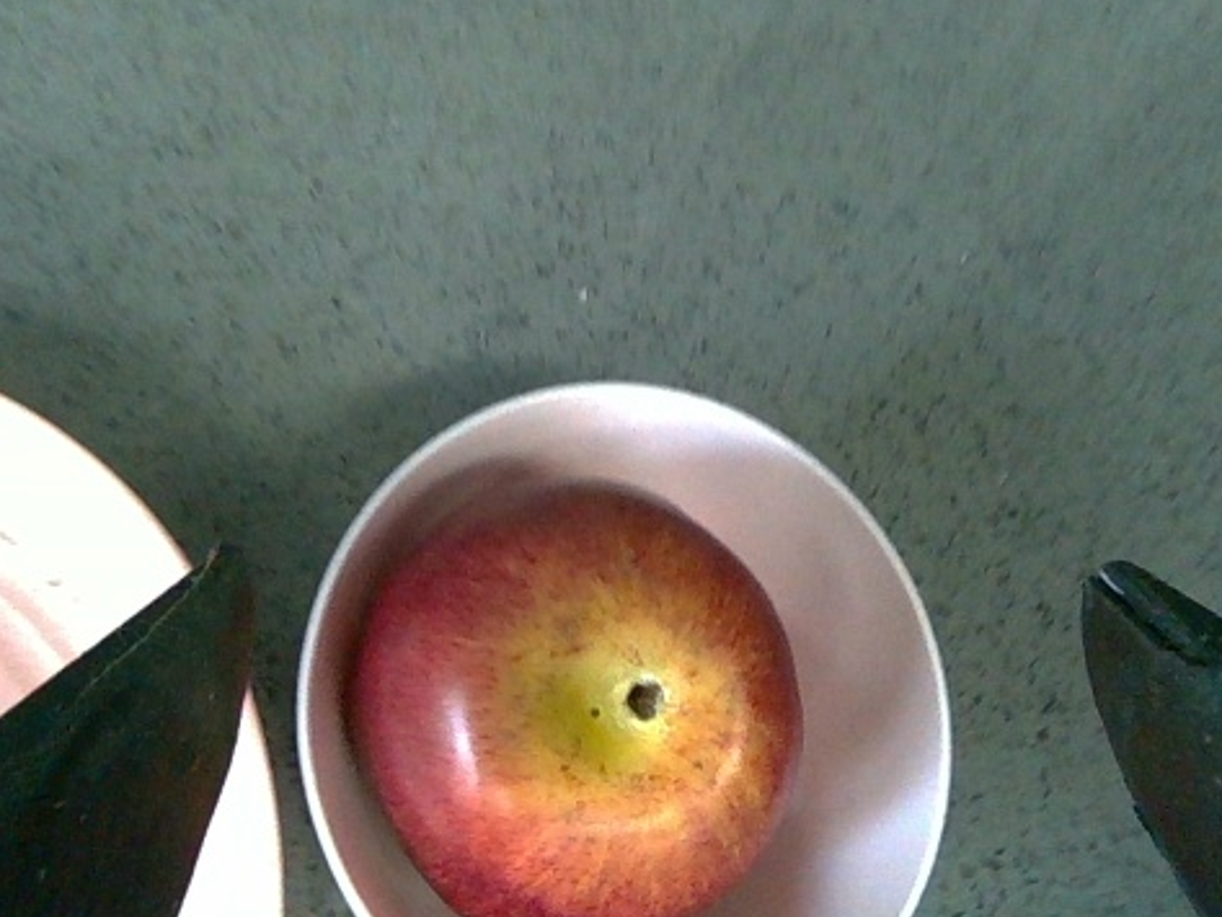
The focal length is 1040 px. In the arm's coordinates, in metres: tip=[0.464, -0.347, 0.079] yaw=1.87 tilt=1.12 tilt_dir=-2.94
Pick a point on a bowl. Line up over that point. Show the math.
Bowl: pixel (820, 905)
Spot straight below the gripper: (530, 745)
Error right in the picture ~ 0.060 m
Error up in the picture ~ -0.015 m
Picture right, in the arm's axes = (cos(yaw), sin(yaw)) = (cos(1.87), sin(1.87)) = (-0.295, 0.956)
Picture up, in the arm's axes = (-sin(yaw), cos(yaw)) = (-0.956, -0.295)
Move = error right * picture right + error up * picture up = 0.060 * (-0.295, 0.956) + (-0.015) * (-0.956, -0.295) = (-0.003, 0.062) m
New position = tip + move = (0.464, -0.347) + (-0.003, 0.062) = (0.461, -0.285) m
Length of the move = sqrt((-0.003)**2 + 0.062**2) = 0.062 m
Already lined up (within 0.02 m)? 0.062 >= 0.02, so no
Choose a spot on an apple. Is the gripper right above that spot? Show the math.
Apple: pixel (574, 703)
Spot straight below the gripper: (530, 745)
Error right in the picture ~ 0.006 m
Error up in the picture ~ 0.006 m
Picture right, in the arm's axes = (cos(yaw), sin(yaw)) = (cos(1.87), sin(1.87)) = (-0.295, 0.956)
Picture up, in the arm's axes = (-sin(yaw), cos(yaw)) = (-0.956, -0.295)
Move = error right * picture right + error up * picture up = 0.006 * (-0.295, 0.956) + 0.006 * (-0.956, -0.295) = (-0.008, 0.004) m
New position = tip + move = (0.464, -0.347) + (-0.008, 0.004) = (0.456, -0.343) m
Length of the move = sqrt((-0.008)**2 + 0.004**2) = 0.009 m
Lined up (within 0.02 m)? 0.009 < 0.02, so yes
